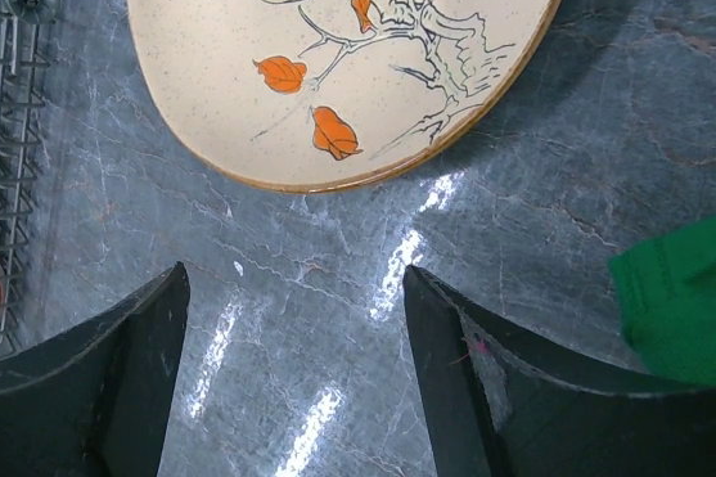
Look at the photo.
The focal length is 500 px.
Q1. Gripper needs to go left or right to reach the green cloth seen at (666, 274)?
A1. right

